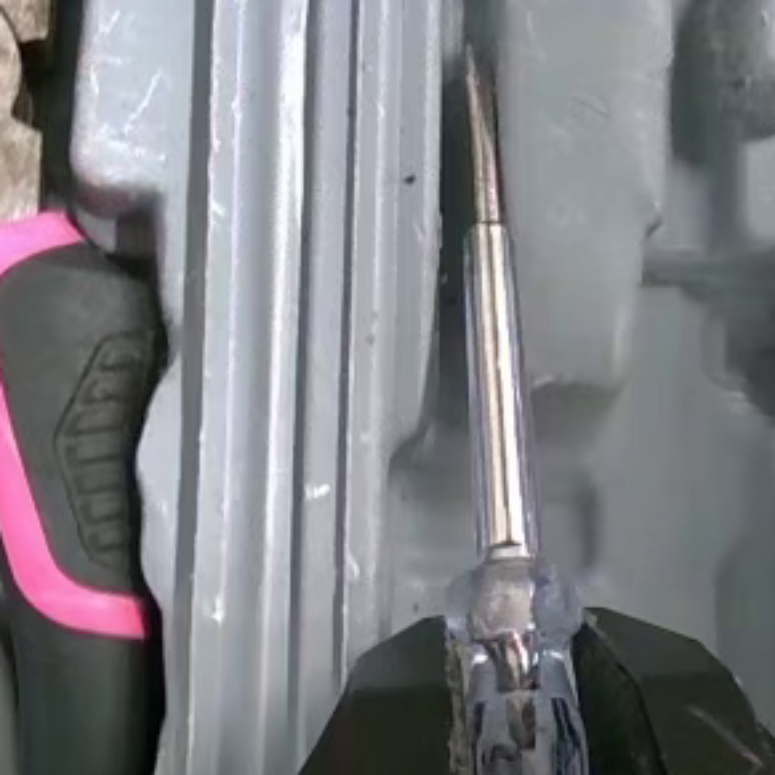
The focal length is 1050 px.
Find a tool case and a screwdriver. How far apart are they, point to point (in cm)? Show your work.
Tool case: pixel (243, 102), depth ~ 10.8 cm
Screwdriver: pixel (515, 603), depth ~ 9.6 cm
Offset in the image plane ~ 5.8 cm
Depth offset = 10.8 - 9.6 = 1.2 cm
Distance = sqrt(offset in the image plane**2 + depth offset**2) = sqrt(5.8**2 + 1.2**2) = 5.9 cm
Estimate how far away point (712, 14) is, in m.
0.131
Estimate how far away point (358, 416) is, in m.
0.106
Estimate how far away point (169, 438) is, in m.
0.107
